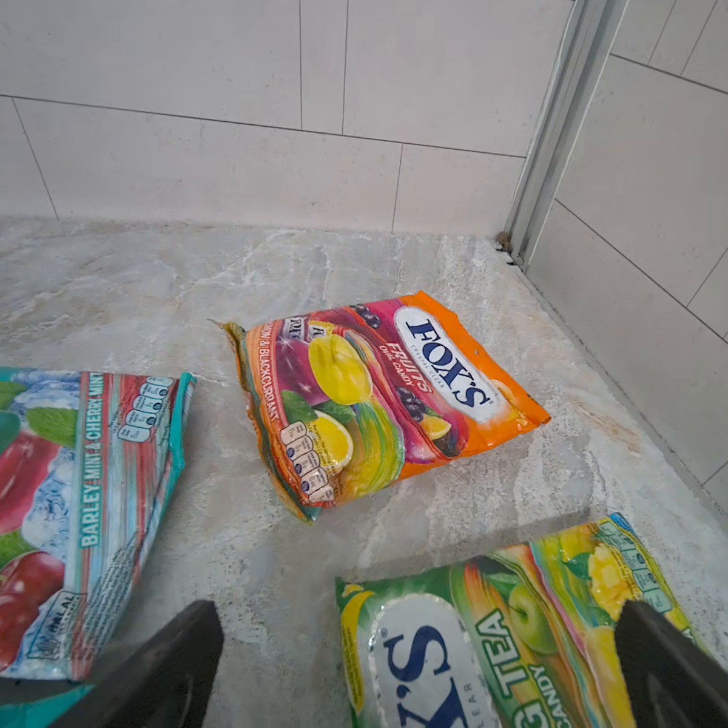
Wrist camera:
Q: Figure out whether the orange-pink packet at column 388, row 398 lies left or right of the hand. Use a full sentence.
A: The lateral correction needed for the orange-pink packet at column 388, row 398 is to the left.
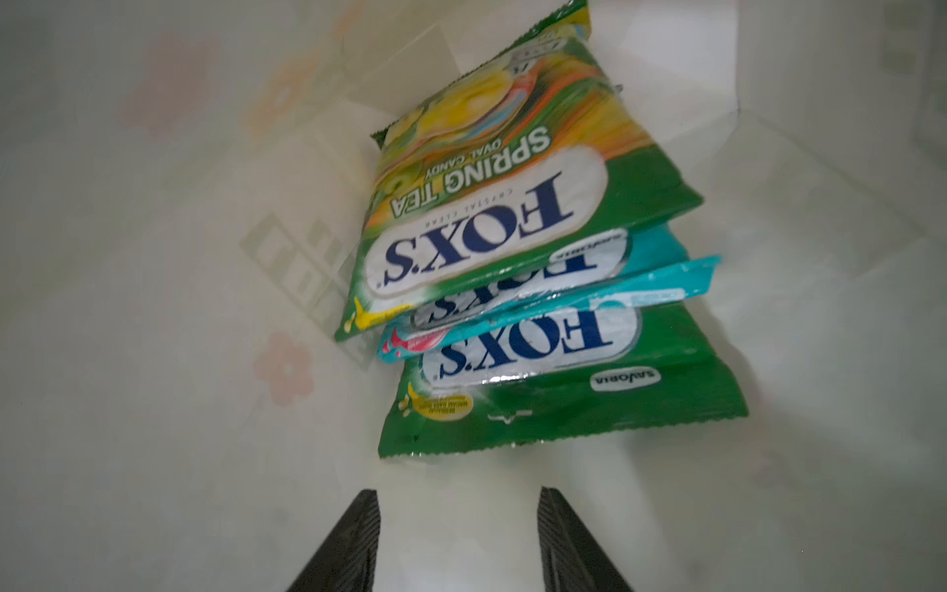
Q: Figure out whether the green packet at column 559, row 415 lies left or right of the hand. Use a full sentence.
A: The lateral correction needed for the green packet at column 559, row 415 is to the right.
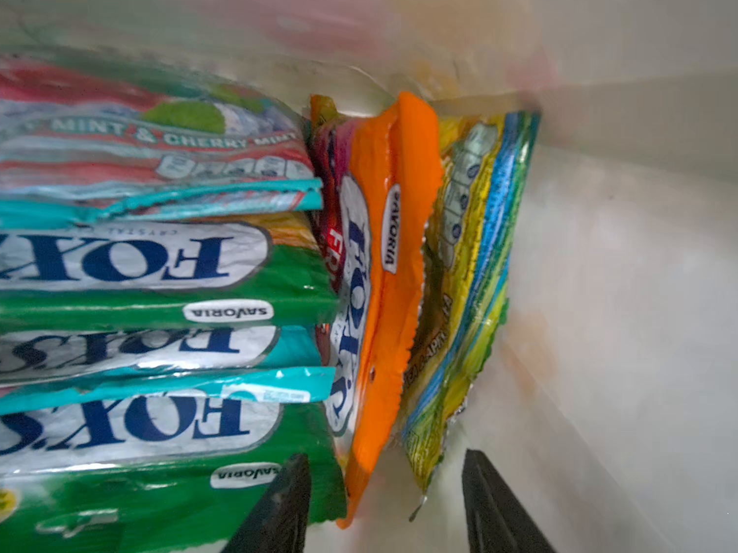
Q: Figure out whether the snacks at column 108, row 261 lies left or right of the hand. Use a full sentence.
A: The lateral correction needed for the snacks at column 108, row 261 is to the left.
